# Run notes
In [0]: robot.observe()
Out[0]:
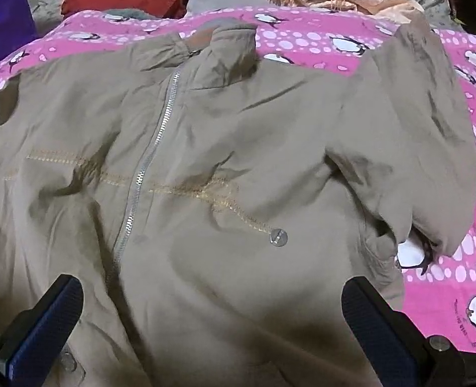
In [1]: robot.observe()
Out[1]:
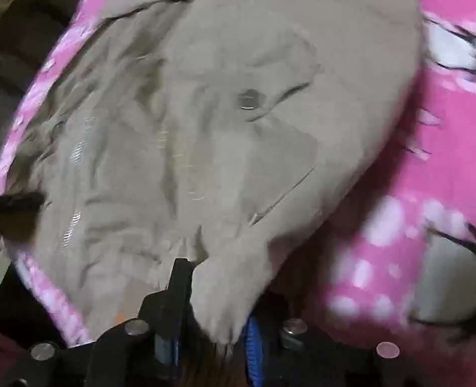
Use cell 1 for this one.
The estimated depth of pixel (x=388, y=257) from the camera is 129 mm.
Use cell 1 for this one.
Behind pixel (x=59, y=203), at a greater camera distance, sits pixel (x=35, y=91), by 268 mm.
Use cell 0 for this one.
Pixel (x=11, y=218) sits 234 mm from the camera.
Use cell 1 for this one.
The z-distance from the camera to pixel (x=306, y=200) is 115 mm.
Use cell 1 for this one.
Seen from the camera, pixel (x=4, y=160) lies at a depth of 470 mm.
